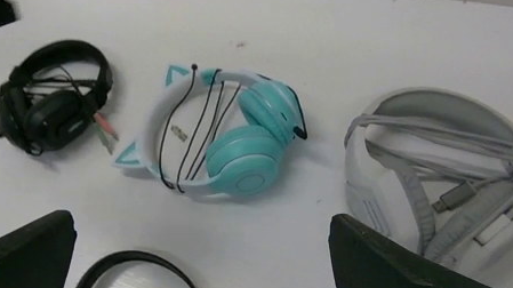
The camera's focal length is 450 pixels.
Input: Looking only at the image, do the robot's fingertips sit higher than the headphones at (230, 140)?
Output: No.
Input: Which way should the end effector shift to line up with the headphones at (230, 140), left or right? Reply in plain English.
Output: Right!
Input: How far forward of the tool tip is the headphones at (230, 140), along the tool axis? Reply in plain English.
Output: About 26.0 cm, forward only.
